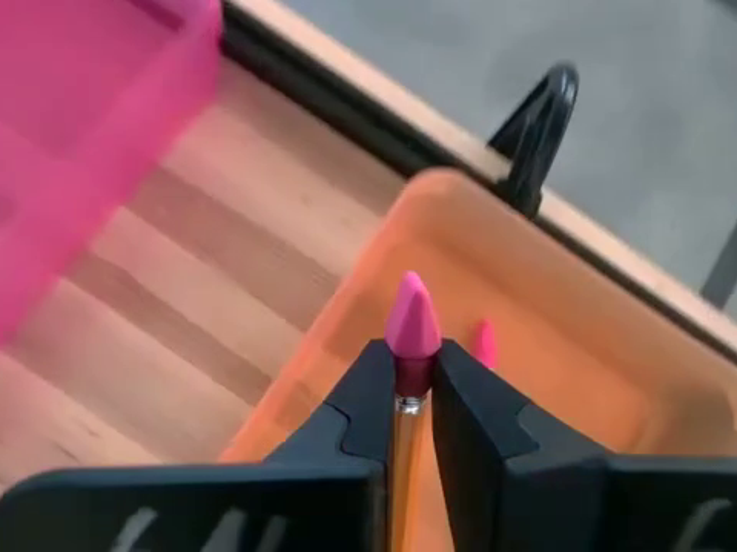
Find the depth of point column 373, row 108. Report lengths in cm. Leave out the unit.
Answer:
25.6
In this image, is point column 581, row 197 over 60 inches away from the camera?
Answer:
No.
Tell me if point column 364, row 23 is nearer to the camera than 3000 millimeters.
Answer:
Yes.
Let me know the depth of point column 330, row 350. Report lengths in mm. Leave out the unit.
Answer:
251
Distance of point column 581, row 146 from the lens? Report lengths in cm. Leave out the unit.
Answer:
123.2
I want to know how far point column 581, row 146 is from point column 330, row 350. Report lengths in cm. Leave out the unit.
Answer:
118.0
